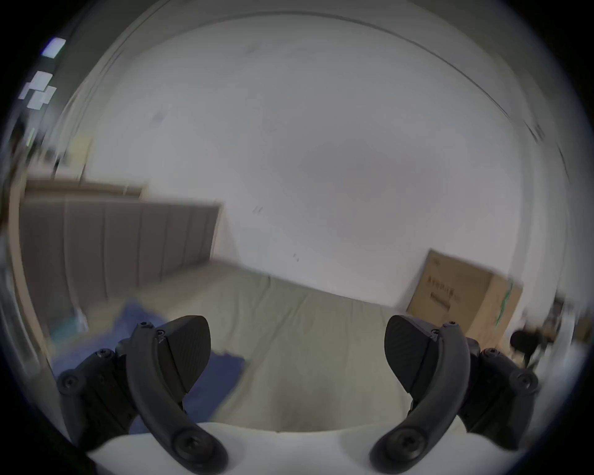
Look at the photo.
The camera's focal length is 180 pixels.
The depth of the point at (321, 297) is 40.4 in.
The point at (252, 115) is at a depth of 40.8 in.
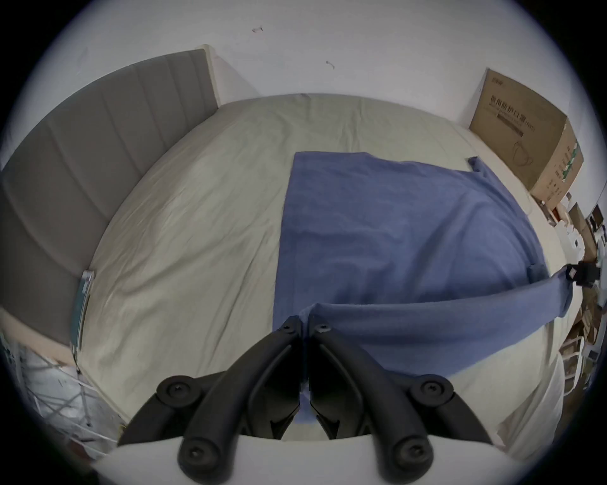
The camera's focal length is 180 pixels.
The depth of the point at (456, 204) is 9.8 in.
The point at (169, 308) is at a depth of 6.6 in.
